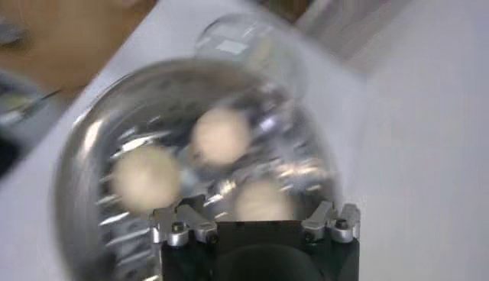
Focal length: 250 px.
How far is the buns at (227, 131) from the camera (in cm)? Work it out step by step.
Actual size ≈ 8.0 cm
Opposite edges: (198, 152), (245, 119)
Size in the image = √((245 − 198)² + (152 − 119)²) = 57 px
Depth = focal length × actual size ÷ size in the image = 250 × 8.0 ÷ 57 = 35.1 cm
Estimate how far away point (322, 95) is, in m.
0.684
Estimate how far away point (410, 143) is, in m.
0.769
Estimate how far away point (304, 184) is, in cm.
34.4
